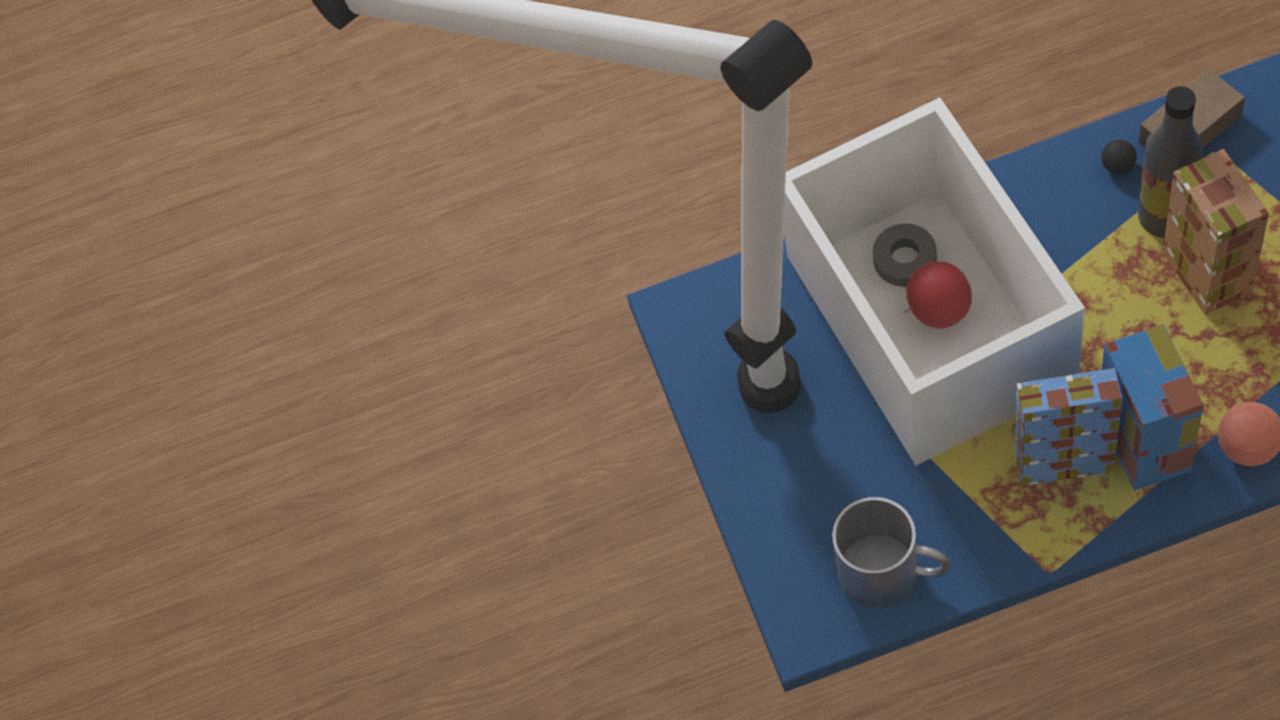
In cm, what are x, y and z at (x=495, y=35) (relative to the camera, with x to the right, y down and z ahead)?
(-13.1, -29.5, 204.8)

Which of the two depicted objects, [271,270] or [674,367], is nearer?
[674,367]

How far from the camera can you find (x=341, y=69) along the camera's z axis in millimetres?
3836

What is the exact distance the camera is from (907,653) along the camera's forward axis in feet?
10.55

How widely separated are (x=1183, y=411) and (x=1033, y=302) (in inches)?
9.44

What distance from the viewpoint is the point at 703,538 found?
3.34 m

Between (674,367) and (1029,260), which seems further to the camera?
(674,367)

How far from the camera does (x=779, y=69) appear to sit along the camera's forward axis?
1.84 m

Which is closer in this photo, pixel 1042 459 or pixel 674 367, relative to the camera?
pixel 1042 459

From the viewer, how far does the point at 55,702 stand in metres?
3.36

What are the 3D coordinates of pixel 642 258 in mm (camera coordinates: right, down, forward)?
(4, -161, 3580)

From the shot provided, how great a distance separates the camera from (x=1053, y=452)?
233.3 cm

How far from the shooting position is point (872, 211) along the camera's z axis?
254.6 cm

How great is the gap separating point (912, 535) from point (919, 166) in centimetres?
45.4

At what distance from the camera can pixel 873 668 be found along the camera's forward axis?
3.21m

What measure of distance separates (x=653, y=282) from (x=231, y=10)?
0.95 metres

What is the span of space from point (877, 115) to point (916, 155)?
1.17 metres
